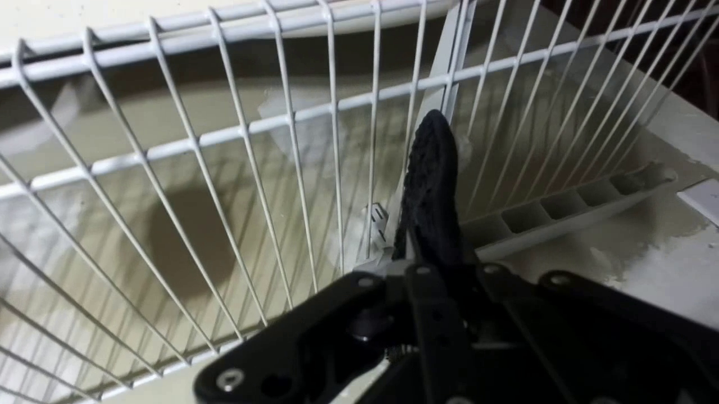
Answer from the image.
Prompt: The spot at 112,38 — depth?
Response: approx. 6.8 in

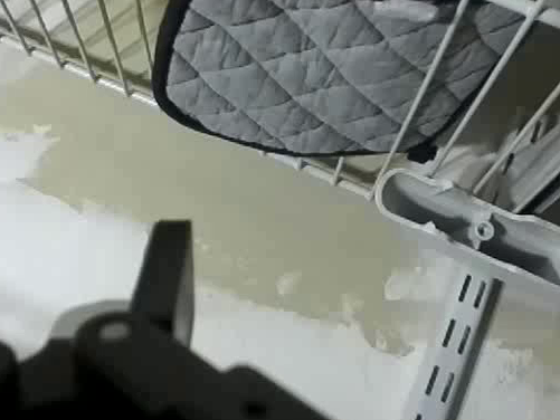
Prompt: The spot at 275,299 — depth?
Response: approx. 21.6 in

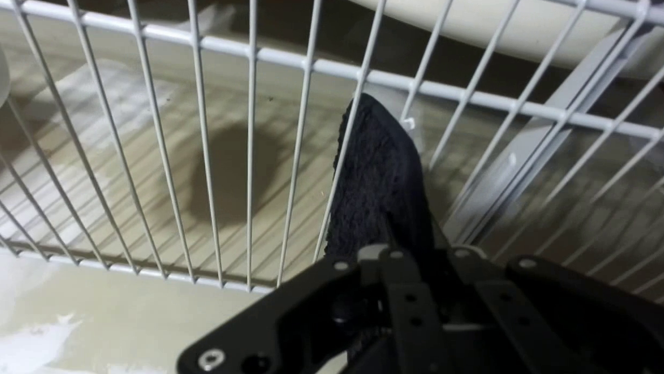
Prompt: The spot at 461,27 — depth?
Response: approx. 12.3 in

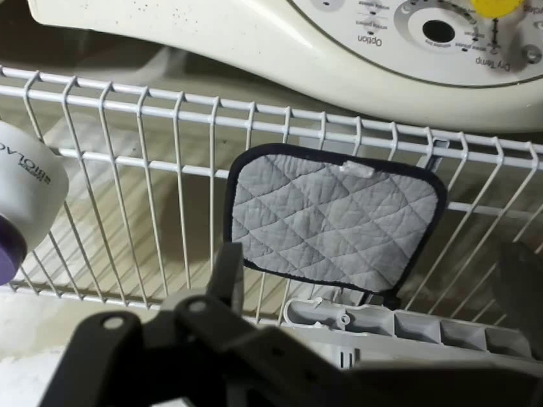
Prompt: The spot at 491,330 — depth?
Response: approx. 19.3 in

